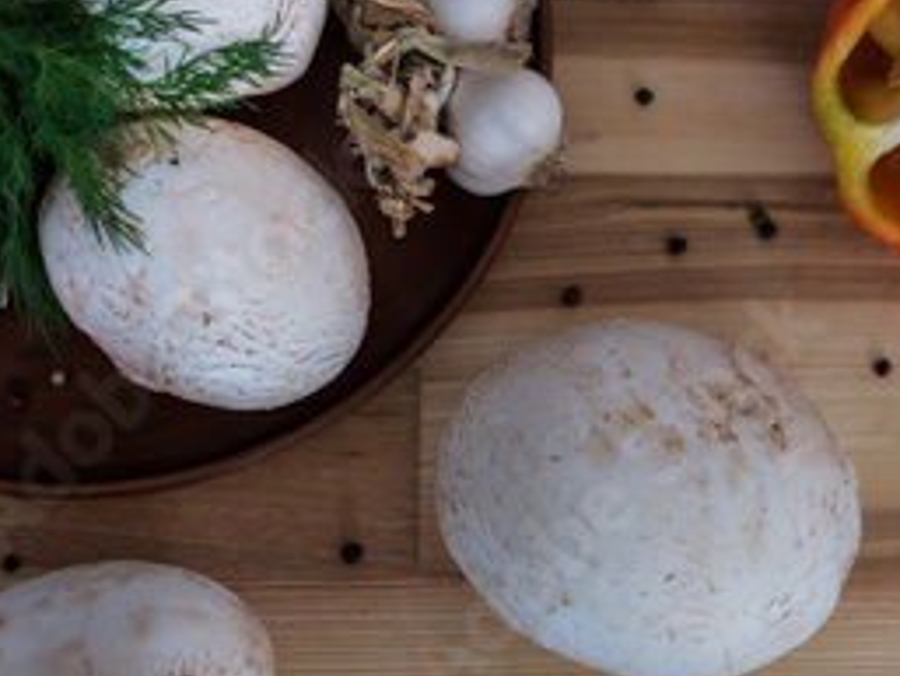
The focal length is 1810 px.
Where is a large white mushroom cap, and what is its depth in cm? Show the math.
Position in the image: (649, 502)
Edge pixels: (446, 436), (845, 569)
Span in the image = sqrt((845 - 446)^2 + (569 - 436)^2) = 421 px
Actual span ≈ 8.9 cm
Depth = focal length * actual span / span in the image = 1810 * 8.9 / 421 = 38.3 cm
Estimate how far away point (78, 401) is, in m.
0.42
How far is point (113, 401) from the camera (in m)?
0.42
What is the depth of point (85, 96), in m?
0.38
